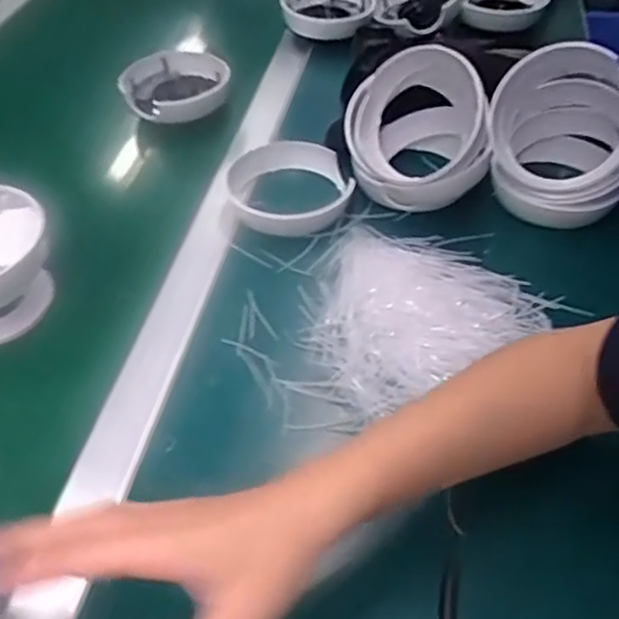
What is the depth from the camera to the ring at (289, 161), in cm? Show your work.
Edges: (226, 186), (355, 186)
Actual size across the line of sight ≈ 12.1 cm
Apparent size = 355 - 226 = 129 px
Focal length ≈ 650 px
Distance from the camera = focal length × actual size / apparent size = 650 × 12.1 / 129 = 61.0 cm
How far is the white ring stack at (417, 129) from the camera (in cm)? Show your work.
Edges: (420, 44), (420, 212)
Actual size across the line of sight ≈ 15.4 cm
Apparent size = 212 - 44 = 168 px
Distance from the camera = focal length × actual size / apparent size = 650 × 15.4 / 168 = 59.6 cm
